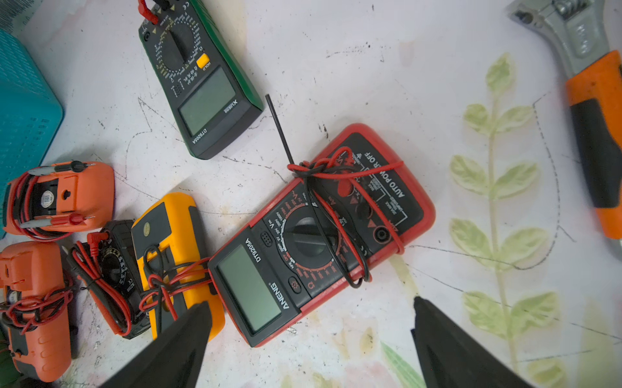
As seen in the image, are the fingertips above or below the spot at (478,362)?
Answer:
above
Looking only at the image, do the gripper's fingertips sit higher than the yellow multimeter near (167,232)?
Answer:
no
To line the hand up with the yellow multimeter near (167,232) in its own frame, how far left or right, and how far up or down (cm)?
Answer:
13.8 cm left, 4.1 cm down
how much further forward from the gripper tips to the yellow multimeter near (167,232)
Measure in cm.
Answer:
10.8 cm
